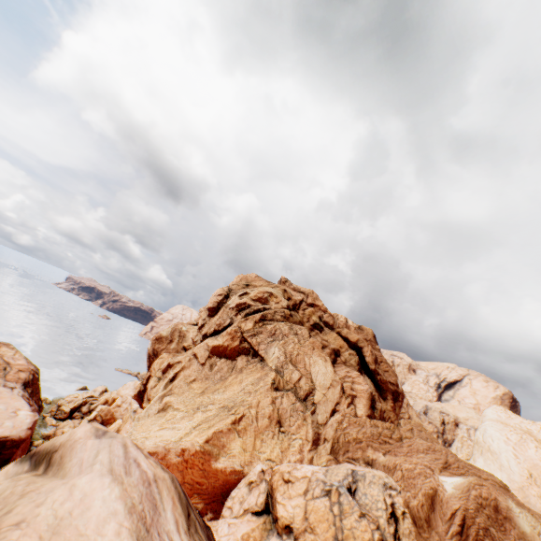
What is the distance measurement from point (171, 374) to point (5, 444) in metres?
15.3

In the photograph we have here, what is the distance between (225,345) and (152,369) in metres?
10.9

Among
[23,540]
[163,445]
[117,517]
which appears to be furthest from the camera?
[163,445]

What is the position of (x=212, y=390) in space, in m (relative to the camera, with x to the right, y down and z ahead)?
(-6.08, 12.99, 31.48)

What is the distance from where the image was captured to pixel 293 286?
45069 millimetres

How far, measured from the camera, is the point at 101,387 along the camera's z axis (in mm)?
66289

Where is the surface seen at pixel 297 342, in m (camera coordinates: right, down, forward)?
(3.30, 9.03, 35.57)

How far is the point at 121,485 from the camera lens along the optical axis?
5.87 feet

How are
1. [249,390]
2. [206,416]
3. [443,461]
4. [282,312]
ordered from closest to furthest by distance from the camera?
[443,461] < [206,416] < [249,390] < [282,312]

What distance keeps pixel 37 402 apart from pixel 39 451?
149ft

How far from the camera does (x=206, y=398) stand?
30295 mm

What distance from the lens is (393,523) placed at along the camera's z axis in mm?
19534

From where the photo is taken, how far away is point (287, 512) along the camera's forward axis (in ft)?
66.7

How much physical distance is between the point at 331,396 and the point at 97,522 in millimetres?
34824

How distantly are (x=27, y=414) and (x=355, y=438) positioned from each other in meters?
33.2

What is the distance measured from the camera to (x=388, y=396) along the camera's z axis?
4084cm

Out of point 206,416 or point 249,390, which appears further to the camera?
point 249,390

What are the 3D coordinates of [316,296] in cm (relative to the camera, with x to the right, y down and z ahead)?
(678, 433, 4362)

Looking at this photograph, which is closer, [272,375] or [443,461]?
[443,461]

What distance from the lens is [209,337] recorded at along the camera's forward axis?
35.9 meters

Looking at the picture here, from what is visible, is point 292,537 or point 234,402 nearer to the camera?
point 292,537

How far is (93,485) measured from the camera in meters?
1.78

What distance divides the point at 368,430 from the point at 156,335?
124ft
